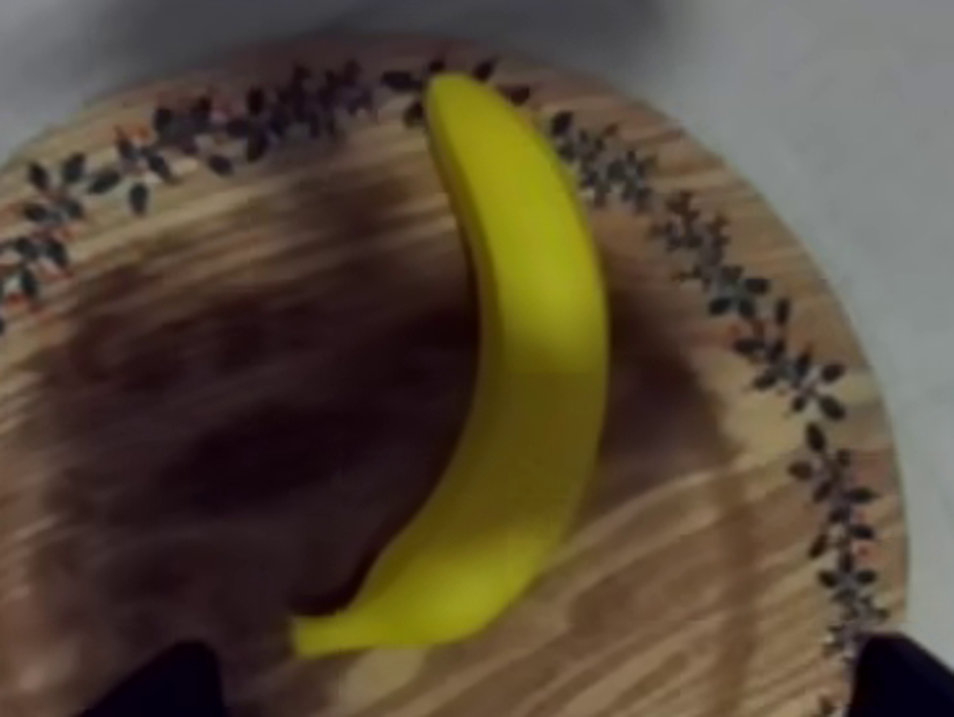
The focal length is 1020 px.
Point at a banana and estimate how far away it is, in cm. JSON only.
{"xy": [514, 374], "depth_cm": 23.0}
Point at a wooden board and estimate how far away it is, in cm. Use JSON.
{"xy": [115, 452], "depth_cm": 24.1}
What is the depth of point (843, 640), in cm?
28.4
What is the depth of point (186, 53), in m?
0.23
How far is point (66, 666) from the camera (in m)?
0.24
